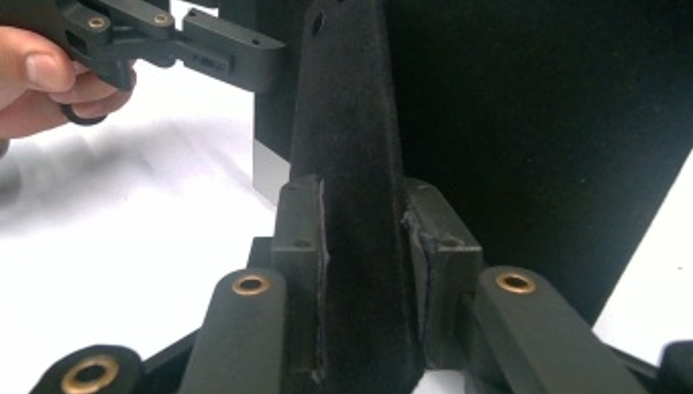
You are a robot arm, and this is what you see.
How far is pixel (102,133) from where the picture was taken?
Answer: I'd estimate 28.8 cm.
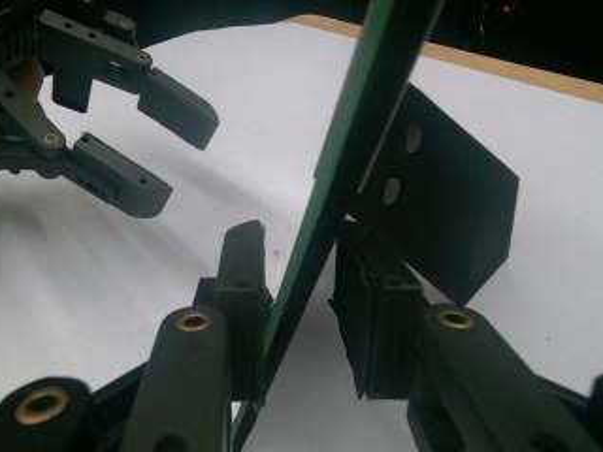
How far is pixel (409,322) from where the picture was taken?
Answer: I'd estimate 7.6 cm.
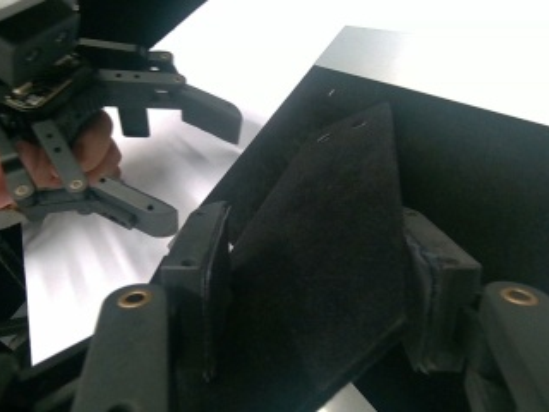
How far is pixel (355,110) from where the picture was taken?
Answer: I'd estimate 18.9 cm.
